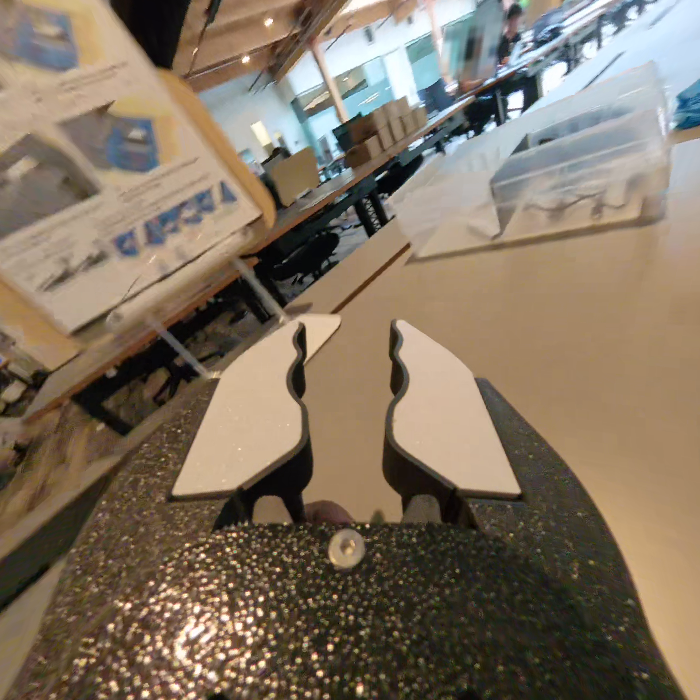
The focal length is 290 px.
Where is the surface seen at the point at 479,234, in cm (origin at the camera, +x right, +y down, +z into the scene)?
(18.0, -16.0, 40.7)

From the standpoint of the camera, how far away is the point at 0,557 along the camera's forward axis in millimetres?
365

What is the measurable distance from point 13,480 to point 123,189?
3.949 metres

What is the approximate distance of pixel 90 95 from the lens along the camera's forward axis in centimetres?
34.3

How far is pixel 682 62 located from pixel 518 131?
1.918ft

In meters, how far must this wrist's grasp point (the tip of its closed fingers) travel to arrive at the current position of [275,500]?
0.095

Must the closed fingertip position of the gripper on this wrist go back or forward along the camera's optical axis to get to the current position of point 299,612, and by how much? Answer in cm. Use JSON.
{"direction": "back", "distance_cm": 10.1}

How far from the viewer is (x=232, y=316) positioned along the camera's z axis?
3544 mm

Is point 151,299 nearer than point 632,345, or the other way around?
point 632,345

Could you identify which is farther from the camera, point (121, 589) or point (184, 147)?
point (184, 147)

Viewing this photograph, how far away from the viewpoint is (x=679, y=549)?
129 millimetres

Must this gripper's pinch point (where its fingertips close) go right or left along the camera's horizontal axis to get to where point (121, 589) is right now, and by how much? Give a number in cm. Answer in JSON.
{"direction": "left", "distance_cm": 3.6}

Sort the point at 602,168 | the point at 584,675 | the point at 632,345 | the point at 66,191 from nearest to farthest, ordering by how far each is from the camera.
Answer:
the point at 584,675
the point at 632,345
the point at 602,168
the point at 66,191

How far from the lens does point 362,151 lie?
7.718 feet

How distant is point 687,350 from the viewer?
189 mm

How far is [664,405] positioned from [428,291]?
257 mm

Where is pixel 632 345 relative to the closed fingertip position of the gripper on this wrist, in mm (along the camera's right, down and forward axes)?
(201, 8, 65)

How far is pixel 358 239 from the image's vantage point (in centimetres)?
361.8

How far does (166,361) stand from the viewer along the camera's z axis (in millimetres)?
2172

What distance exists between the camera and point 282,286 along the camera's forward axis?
2919 millimetres

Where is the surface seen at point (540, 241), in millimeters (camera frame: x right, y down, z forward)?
(233, -132, 359)

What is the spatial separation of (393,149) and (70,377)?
237.0 cm

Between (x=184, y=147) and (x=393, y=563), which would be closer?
(x=393, y=563)

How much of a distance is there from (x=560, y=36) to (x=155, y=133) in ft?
16.499

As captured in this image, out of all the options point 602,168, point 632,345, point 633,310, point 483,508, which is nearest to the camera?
point 483,508

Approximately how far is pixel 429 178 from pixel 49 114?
51.2 centimetres

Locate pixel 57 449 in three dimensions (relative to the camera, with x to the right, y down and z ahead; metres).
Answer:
(-2.797, 0.951, 2.811)
